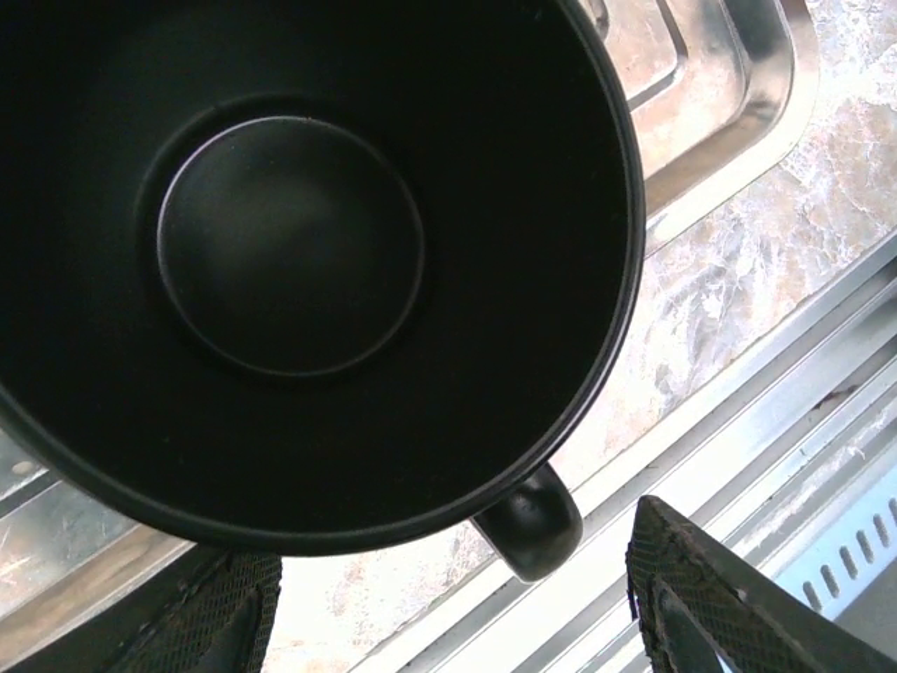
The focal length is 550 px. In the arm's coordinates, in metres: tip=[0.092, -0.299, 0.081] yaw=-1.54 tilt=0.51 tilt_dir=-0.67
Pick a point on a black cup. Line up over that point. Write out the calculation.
Black cup: pixel (295, 253)
Where the gripper would land: (454, 528)
Offset right in the image ≈ -0.020 m
Offset up in the image ≈ 0.052 m
Image right, in the arm's axes = (cos(yaw), sin(yaw)) = (cos(-1.54), sin(-1.54)) = (0.031, -1.000)
Image up, in the arm's axes = (-sin(yaw), cos(yaw)) = (1.000, 0.031)
Move = offset right × image right + offset up × image up = -0.020 × (0.031, -1.000) + 0.052 × (1.000, 0.031) = (0.051, 0.022) m
Target = tip + move = (0.092, -0.299) + (0.051, 0.022) = (0.143, -0.277) m
Length of the move = √(0.051² + 0.022²) = 0.056 m
Already lined up (within 0.02 m)? 0.056 ≥ 0.02, so no
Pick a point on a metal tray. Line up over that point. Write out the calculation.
Metal tray: pixel (729, 84)
Where the gripper would land: (454, 528)
Offset right in the image ≈ 0.127 m
Offset up in the image ≈ 0.111 m
Image right, in the arm's axes = (cos(yaw), sin(yaw)) = (cos(-1.54), sin(-1.54)) = (0.031, -1.000)
Image up, in the arm's axes = (-sin(yaw), cos(yaw)) = (1.000, 0.031)
Move = offset right × image right + offset up × image up = 0.127 × (0.031, -1.000) + 0.111 × (1.000, 0.031) = (0.115, -0.124) m
Target = tip + move = (0.092, -0.299) + (0.115, -0.124) = (0.207, -0.423) m
Length of the move = √(0.115² + (-0.124)²) = 0.169 m
Already lined up (within 0.02 m)? 0.169 ≥ 0.02, so no
